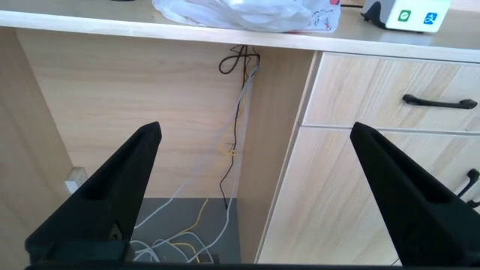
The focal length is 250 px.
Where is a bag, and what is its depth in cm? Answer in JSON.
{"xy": [255, 13], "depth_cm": 26.3}
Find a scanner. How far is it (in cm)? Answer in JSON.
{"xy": [413, 12], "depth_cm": 39.8}
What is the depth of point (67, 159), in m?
1.010
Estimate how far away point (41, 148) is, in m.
0.869
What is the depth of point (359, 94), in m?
0.396
